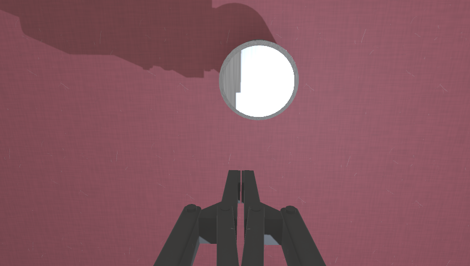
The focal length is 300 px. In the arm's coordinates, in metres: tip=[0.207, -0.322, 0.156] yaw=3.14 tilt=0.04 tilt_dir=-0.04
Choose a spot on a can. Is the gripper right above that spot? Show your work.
Can: at (258, 80)
Spot straight below the gripper: (249, 104)
Error right in the image ≈ 0.009 m
Error up in the image ≈ 0.048 m
Image right, in the arm's axes = (cos(yaw), sin(yaw)) = (cos(3.14), sin(3.14)) = (-1.000, 0.002)
Image up, in the arm's axes = (-sin(yaw), cos(yaw)) = (-0.002, -1.000)
Move = error right × image right + error up × image up = 0.009 × (-1.000, 0.002) + 0.048 × (-0.002, -1.000) = (-0.009, -0.048) m
New position = tip + move = (0.207, -0.322) + (-0.009, -0.048) = (0.198, -0.370) m
Distance to move = √((-0.009)² + (-0.048)²) = 0.049 m
Lined up (within 0.02 m)? 0.049 ≥ 0.02, so no
